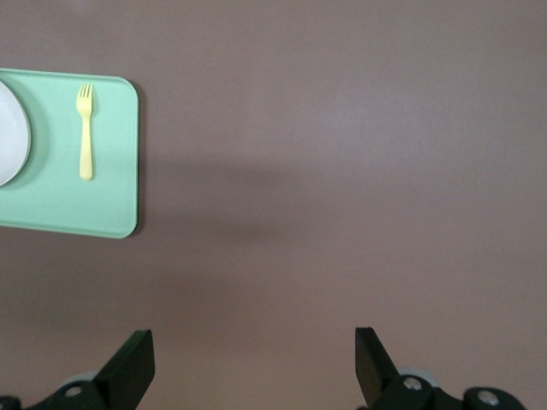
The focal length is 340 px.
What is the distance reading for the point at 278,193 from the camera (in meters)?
0.56

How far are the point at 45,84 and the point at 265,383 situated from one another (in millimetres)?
643

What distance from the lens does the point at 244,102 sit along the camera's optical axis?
542mm

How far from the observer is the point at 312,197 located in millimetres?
557

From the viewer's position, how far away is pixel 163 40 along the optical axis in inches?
21.21

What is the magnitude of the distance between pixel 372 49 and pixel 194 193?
0.36 meters

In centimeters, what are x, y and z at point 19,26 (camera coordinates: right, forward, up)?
(-41.1, 55.9, 28.9)

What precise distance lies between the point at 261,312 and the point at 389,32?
0.49 metres

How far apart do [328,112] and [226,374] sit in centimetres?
50.0

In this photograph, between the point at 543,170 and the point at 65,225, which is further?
the point at 65,225

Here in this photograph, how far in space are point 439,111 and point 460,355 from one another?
16.15 inches

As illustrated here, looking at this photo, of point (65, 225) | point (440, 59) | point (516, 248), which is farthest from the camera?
point (65, 225)

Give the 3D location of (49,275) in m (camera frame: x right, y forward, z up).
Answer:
(-0.415, 0.635, -0.131)

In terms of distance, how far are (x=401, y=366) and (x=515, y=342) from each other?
0.19 metres

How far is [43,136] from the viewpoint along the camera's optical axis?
583mm

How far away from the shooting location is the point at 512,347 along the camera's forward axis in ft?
1.85

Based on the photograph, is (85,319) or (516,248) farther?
(85,319)

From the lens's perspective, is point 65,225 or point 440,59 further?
point 65,225

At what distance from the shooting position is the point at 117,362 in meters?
0.12

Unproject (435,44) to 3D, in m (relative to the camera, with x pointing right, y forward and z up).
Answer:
(0.237, 0.498, 0.235)

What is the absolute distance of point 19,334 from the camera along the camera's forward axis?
2.180 feet

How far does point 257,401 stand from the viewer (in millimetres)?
634

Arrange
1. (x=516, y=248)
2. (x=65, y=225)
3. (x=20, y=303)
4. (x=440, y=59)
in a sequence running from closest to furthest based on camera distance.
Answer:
(x=440, y=59) < (x=516, y=248) < (x=65, y=225) < (x=20, y=303)
